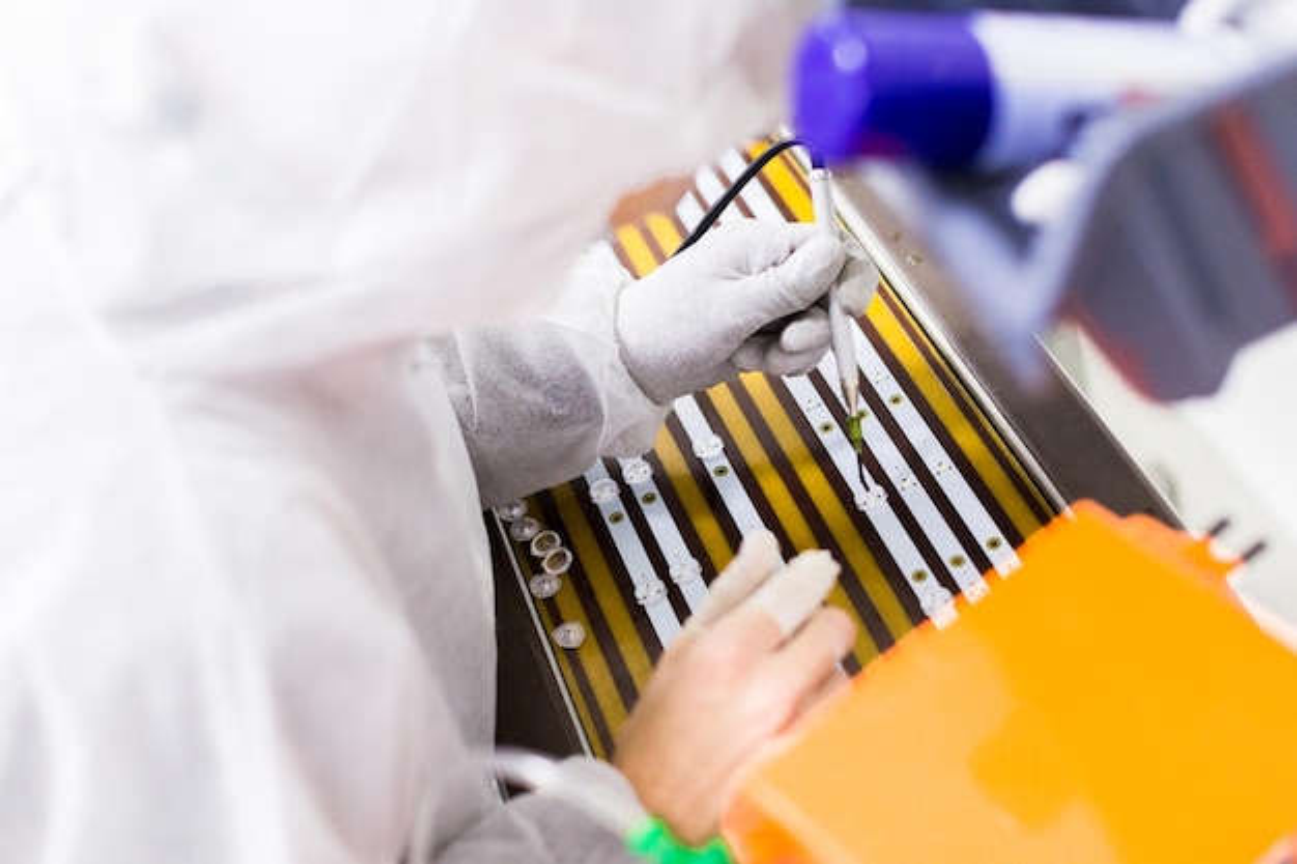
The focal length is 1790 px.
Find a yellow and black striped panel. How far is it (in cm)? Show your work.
Pixel: (773, 487)
Endpoints: (541, 624), (956, 380)
Size in the image = √((956 - 541)² + (624 - 380)²) = 481 px
Physical size ≈ 24.7 cm
Distance from the camera = focal length · physical size / size in the image = 1790 · 24.7 / 481 = 91.9 cm
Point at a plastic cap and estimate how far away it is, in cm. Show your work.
Pixel: (894, 88)
Endpoints: (794, 79), (993, 98)
Size in the image = √((993 - 794)² + (98 - 79)²) = 200 px
Physical size ≈ 6.1 cm
Distance from the camera = focal length · physical size / size in the image = 1790 · 6.1 / 200 = 54.6 cm
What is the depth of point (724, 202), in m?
1.022
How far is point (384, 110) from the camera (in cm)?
60.8
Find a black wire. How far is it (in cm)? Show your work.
Pixel: (740, 187)
Endpoints: (672, 253), (800, 139)
Size in the image = √((800 - 672)² + (253 - 139)²) = 171 px
Physical size ≈ 9.8 cm
Distance from the camera = focal length · physical size / size in the image = 1790 · 9.8 / 171 = 102.6 cm
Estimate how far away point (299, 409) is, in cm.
67.3
